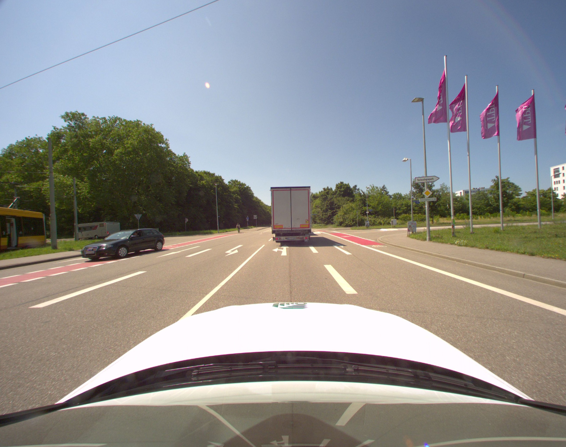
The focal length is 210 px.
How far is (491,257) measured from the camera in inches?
302

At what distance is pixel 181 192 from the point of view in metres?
44.0

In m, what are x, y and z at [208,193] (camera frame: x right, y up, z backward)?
(-19.23, 7.00, -52.19)

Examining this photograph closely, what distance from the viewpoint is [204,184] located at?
4891cm

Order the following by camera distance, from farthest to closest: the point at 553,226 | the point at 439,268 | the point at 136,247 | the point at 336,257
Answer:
the point at 553,226 > the point at 136,247 > the point at 336,257 > the point at 439,268

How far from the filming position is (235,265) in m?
7.54

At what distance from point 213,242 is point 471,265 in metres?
16.8

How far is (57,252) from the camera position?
13937mm

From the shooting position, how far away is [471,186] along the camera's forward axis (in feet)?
53.7

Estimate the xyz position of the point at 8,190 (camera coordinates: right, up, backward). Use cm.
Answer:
(-5561, 619, -4225)

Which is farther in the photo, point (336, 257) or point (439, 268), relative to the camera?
point (336, 257)

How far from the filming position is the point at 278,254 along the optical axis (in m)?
10.2

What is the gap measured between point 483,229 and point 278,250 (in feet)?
65.2

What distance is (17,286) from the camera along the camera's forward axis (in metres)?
5.75

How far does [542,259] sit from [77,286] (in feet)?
44.6

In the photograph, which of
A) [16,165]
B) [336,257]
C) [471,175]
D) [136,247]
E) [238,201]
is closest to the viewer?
[336,257]

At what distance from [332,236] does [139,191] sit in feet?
148

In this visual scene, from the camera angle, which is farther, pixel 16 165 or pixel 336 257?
pixel 16 165

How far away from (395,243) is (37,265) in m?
18.6

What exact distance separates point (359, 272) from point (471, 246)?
742 centimetres

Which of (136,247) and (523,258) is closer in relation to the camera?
(523,258)

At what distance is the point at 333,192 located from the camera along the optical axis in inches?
2295

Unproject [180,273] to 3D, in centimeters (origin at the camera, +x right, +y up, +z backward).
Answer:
(-330, -156, -654)
